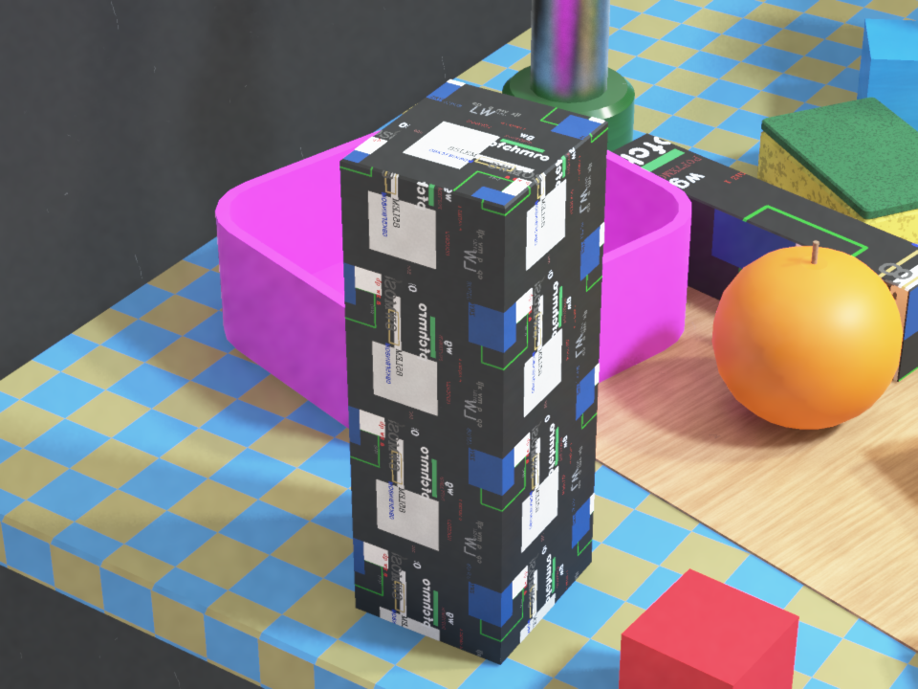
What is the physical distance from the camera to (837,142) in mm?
1126

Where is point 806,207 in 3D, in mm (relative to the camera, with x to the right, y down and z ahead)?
(162, -64, 1043)

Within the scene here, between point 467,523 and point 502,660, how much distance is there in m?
0.062

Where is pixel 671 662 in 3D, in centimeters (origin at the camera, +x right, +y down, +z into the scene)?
(7.5, 11.2, 78.4)

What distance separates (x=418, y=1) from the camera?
4.854ft

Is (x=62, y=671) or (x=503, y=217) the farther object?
(x=62, y=671)

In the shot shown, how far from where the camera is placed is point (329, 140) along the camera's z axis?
1440 millimetres

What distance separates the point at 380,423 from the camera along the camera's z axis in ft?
2.689

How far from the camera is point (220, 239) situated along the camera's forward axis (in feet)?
3.314

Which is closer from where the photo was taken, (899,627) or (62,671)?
(899,627)

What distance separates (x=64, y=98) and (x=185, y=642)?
1.365ft

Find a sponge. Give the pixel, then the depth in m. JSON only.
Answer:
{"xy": [847, 162], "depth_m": 1.108}

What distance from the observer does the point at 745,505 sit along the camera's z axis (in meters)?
0.931

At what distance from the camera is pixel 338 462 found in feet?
3.148

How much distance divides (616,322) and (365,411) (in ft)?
0.684

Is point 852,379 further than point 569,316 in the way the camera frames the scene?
Yes

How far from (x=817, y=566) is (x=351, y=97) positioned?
2.099ft

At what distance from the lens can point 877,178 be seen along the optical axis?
43.06 inches
